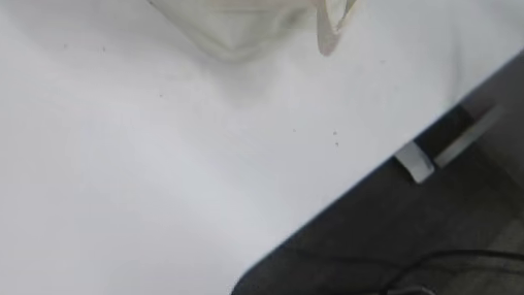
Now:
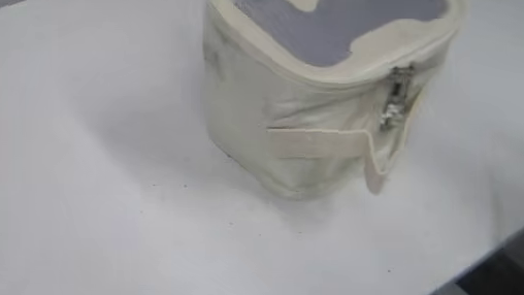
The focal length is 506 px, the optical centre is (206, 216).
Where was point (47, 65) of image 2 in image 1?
out of view
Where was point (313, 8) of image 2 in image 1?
out of view
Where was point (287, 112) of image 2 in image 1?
out of view
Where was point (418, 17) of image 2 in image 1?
out of view
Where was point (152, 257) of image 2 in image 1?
[70, 140]
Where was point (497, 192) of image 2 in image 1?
[456, 43]
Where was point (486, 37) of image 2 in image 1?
out of view
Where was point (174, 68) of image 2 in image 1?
out of view
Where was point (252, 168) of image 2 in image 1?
[183, 22]
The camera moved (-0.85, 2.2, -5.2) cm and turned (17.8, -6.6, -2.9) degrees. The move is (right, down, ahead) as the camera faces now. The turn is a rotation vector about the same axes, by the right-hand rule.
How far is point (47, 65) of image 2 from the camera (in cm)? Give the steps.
In image 1: out of view, so can't triangulate
Depth: about 56.1 cm
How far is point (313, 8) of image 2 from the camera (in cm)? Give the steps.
In image 1: out of view, so can't triangulate
Depth: about 38.0 cm
